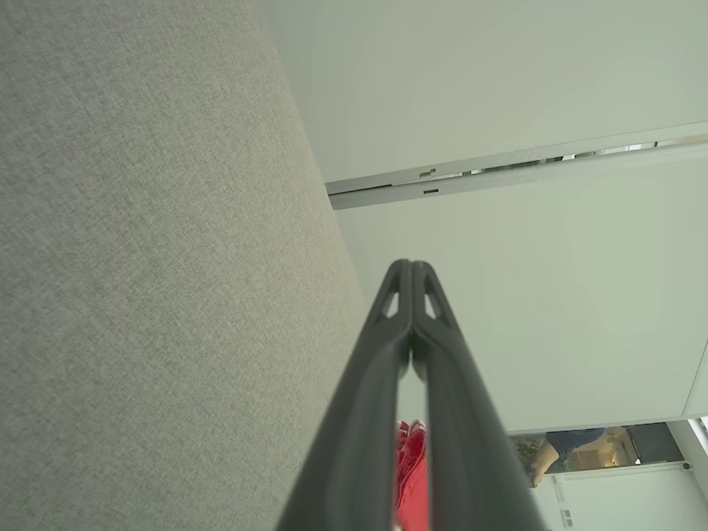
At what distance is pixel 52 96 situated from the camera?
15.5 centimetres

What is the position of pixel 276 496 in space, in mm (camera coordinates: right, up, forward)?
(-58, -174, 280)

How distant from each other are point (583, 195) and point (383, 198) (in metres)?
0.45

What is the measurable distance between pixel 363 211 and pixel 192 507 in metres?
0.73

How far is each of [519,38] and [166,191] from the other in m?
0.69

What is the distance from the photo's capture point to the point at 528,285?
2.956ft

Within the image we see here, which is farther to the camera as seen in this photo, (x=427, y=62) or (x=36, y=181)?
(x=427, y=62)

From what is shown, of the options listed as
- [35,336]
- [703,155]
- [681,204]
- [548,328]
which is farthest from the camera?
[548,328]

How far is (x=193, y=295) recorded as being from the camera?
0.22 meters

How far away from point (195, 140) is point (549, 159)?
72.5 cm

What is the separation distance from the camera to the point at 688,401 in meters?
1.01

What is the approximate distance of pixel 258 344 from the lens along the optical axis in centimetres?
27.4

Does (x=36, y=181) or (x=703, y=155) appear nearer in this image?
(x=36, y=181)

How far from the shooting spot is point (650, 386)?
1.01m

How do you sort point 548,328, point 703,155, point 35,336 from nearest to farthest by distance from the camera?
point 35,336
point 703,155
point 548,328

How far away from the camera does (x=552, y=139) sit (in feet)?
2.29

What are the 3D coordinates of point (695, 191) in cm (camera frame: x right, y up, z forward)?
(73.7, 16.0, 67.0)

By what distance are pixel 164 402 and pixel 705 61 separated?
927 millimetres

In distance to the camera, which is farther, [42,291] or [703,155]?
[703,155]

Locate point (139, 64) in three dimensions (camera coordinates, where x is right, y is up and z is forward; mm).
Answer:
(-113, 106, 195)

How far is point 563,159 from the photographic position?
702 mm

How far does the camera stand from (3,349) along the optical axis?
13.8 centimetres

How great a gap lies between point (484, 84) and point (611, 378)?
95.8 cm
